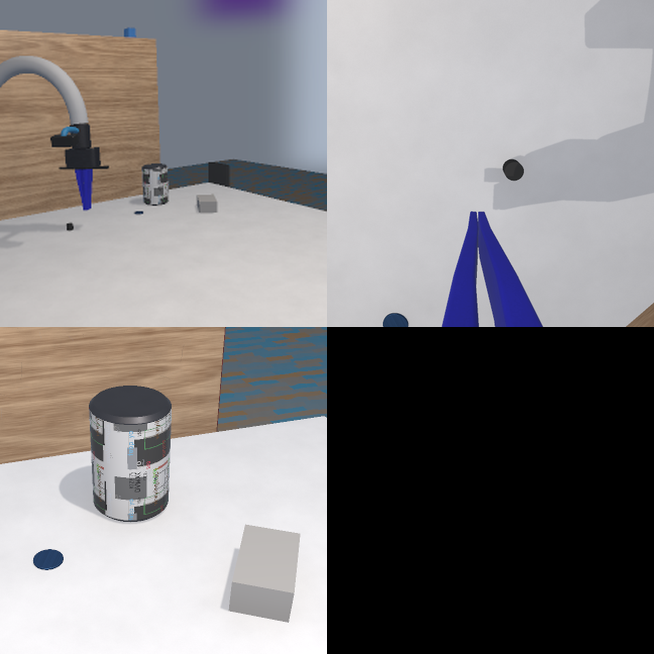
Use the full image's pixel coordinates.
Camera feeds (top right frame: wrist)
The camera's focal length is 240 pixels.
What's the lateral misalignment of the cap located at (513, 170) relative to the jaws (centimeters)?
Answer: 3.0 centimeters to the right
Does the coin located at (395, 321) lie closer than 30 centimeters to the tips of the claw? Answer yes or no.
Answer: yes
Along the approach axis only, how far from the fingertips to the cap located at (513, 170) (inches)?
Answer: 1.1 inches
